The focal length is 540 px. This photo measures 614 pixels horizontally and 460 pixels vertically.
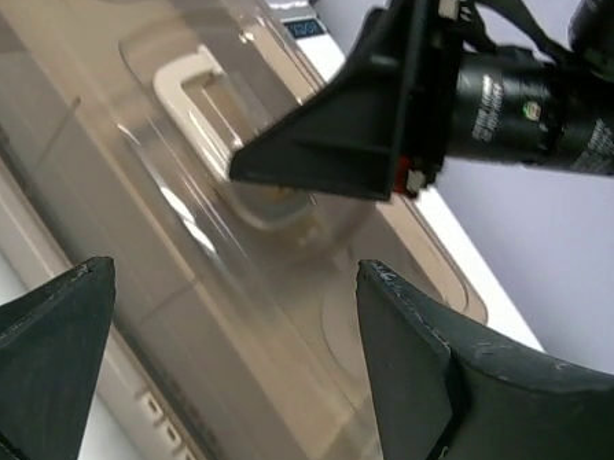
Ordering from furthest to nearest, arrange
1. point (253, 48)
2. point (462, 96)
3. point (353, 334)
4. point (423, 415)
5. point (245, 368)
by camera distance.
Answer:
point (253, 48) > point (353, 334) > point (245, 368) > point (462, 96) > point (423, 415)

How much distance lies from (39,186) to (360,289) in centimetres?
24.3

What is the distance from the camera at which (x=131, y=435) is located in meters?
0.390

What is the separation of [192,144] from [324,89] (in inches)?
3.10

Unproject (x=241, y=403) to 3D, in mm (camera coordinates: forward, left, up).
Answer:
(290, 36, -93)

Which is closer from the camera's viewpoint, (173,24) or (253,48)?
(173,24)

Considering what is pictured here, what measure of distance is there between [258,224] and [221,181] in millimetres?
31

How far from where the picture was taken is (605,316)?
83.1cm

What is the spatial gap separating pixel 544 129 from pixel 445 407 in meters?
0.216

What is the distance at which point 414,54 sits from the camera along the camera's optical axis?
0.798ft

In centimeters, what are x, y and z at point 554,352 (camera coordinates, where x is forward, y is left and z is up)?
(89.2, -38.6, -19.1)

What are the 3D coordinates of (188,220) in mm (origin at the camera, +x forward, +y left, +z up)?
(275, 61, 5)

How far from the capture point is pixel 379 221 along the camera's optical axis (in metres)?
0.364

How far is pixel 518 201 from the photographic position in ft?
2.738

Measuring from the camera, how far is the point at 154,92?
28.8cm

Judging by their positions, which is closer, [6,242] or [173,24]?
[173,24]

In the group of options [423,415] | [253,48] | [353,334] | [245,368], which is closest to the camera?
[423,415]

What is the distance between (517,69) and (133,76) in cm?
19.5

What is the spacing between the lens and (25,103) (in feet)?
0.943

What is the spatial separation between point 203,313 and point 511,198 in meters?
0.673

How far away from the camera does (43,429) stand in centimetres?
9.9

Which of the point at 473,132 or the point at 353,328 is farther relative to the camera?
the point at 353,328

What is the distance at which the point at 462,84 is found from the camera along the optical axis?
0.829 ft
